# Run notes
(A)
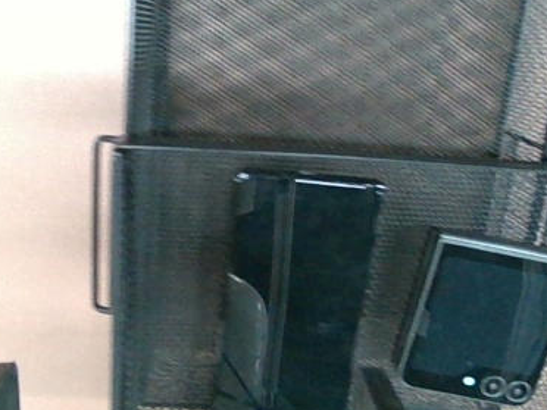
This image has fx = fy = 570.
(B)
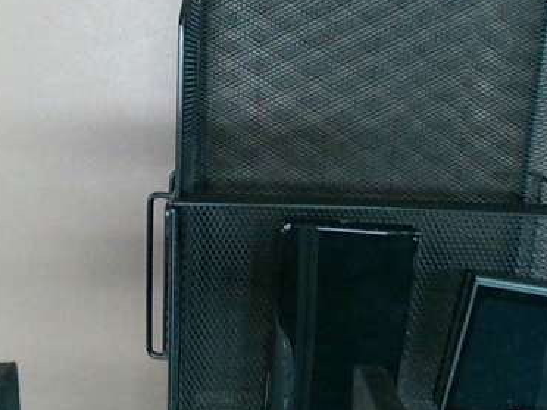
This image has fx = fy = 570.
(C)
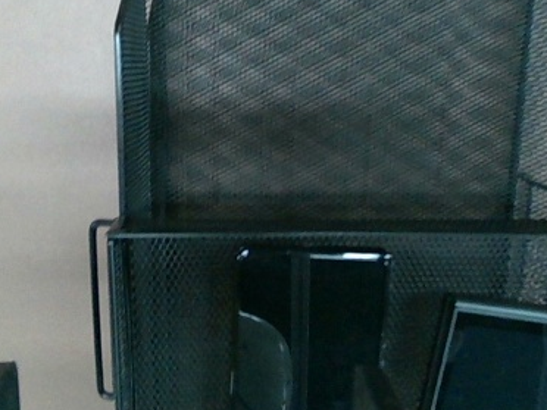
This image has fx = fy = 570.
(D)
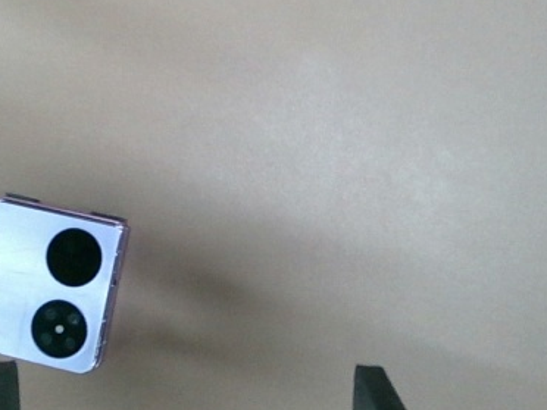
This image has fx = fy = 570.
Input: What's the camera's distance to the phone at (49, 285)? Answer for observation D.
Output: 307mm
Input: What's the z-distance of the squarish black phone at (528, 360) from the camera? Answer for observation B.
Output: 307mm
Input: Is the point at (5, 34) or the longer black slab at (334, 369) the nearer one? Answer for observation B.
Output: the longer black slab at (334, 369)
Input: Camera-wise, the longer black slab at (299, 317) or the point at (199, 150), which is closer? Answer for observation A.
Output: the point at (199, 150)
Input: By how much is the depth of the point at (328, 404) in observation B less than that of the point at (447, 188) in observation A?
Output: 108mm
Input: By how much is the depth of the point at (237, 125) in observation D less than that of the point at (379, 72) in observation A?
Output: 72mm
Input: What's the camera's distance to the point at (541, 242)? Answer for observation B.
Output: 375mm
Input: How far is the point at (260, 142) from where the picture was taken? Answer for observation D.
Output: 320mm
